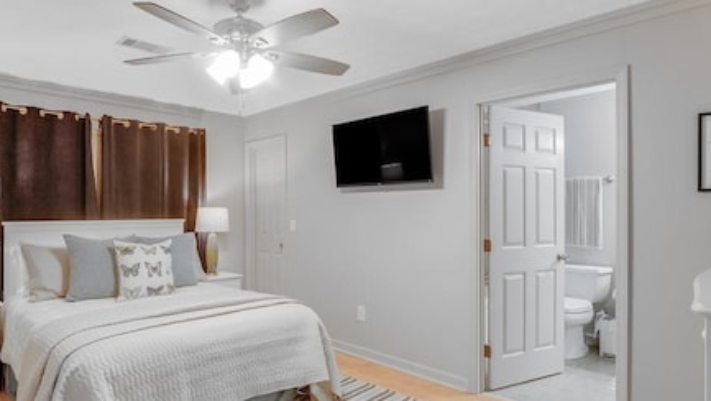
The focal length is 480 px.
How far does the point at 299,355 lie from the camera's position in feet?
9.04

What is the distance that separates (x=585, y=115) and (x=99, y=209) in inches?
185

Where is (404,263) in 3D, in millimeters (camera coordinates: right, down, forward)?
(369, 508, 3844)

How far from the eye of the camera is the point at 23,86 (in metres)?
3.61

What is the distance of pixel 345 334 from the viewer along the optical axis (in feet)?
14.0

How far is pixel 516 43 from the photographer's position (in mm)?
3230

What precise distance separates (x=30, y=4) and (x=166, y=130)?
85.8 inches

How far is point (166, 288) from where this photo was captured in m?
3.29

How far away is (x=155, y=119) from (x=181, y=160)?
46 cm

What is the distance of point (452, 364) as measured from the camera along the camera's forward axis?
352cm

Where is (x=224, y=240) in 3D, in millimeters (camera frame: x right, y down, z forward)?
(-1425, 436, 4984)

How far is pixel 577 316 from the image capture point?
4255 millimetres

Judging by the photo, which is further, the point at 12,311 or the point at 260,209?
the point at 260,209

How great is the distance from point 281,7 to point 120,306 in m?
1.93

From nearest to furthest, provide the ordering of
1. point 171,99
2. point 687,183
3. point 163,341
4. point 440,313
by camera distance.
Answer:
point 163,341 → point 687,183 → point 440,313 → point 171,99

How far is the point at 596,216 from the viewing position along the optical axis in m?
4.93

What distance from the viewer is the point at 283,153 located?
4856 mm

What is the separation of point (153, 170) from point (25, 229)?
4.02 ft

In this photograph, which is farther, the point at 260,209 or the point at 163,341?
the point at 260,209

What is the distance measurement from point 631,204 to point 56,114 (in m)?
4.14

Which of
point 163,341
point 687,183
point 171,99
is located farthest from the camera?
point 171,99

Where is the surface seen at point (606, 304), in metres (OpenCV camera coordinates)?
(2.30, 0.98, 4.72)

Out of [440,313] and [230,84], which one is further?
[440,313]
